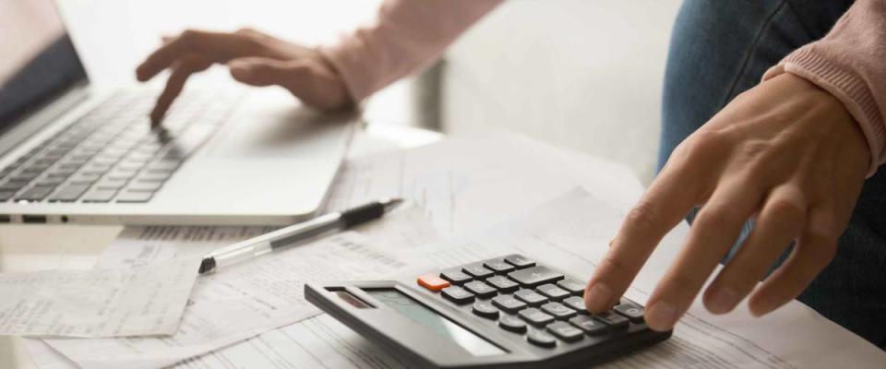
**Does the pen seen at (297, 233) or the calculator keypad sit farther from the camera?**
pen

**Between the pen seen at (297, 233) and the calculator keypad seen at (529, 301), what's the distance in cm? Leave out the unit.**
19.4

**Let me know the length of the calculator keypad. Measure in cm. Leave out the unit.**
11.9

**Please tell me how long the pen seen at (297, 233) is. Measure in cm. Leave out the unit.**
13.3

